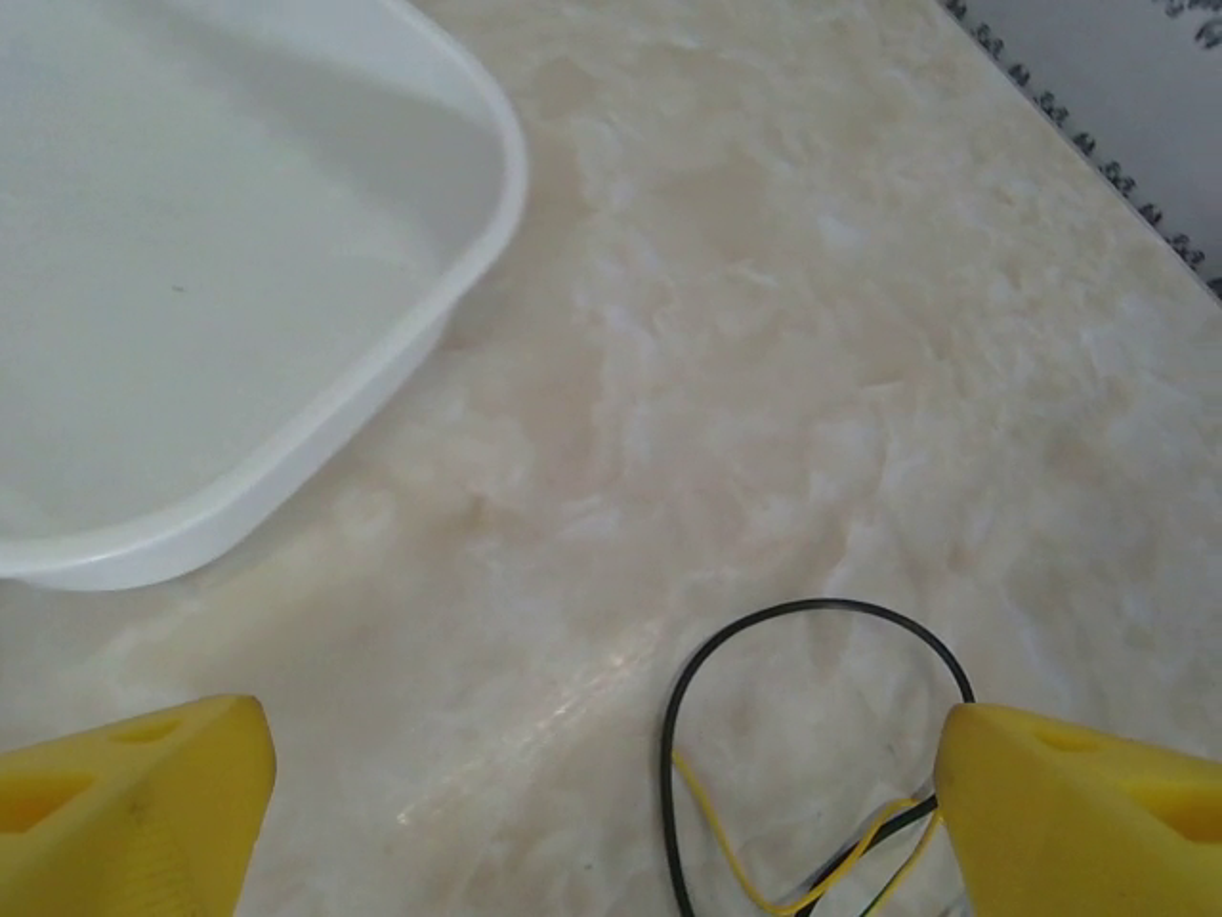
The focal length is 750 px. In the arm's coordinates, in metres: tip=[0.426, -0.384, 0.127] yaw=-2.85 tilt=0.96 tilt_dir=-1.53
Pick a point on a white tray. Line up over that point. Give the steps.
White tray: pixel (260, 191)
Spot straight below the gripper: (459, 787)
Gap right in the picture ~ -0.076 m
Gap up in the picture ~ 0.163 m
Picture right, in the arm's axes = (cos(yaw), sin(yaw)) = (cos(-2.85), sin(-2.85)) = (-0.958, -0.287)
Picture up, in the arm's axes = (-sin(yaw), cos(yaw)) = (0.287, -0.958)
Move = gap right * picture right + gap up * picture up = -0.076 * (-0.958, -0.287) + 0.163 * (0.287, -0.958) = (0.120, -0.134) m
Target = tip + move = (0.426, -0.384) + (0.120, -0.134) = (0.546, -0.518) m
Distance to move = sqrt(0.120**2 + (-0.134)**2) = 0.180 m
Already lined up (within 0.02 m)? 0.180 >= 0.02, so no
